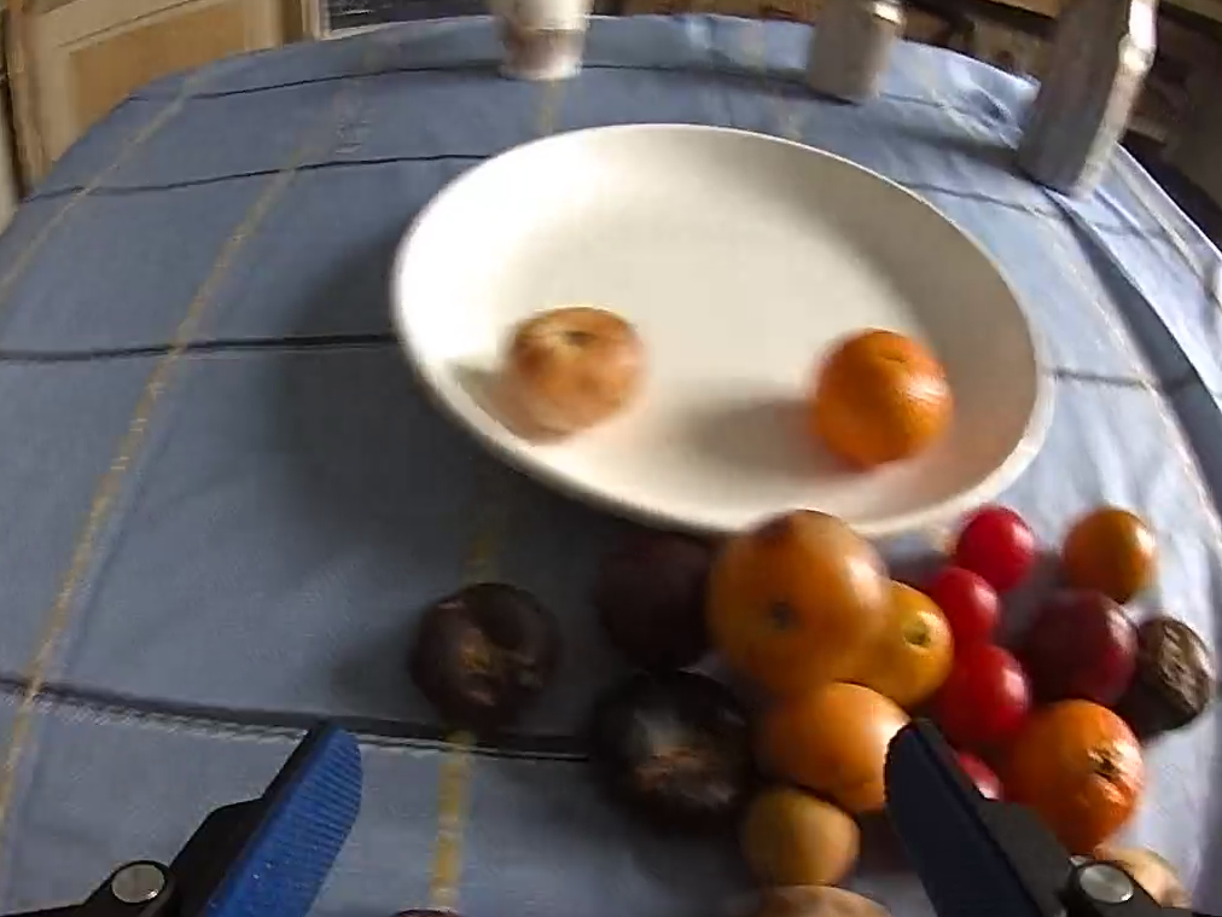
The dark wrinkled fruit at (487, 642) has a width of 40 mm.
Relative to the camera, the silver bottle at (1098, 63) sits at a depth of 344 mm.
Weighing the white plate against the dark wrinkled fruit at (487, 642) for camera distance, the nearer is the dark wrinkled fruit.
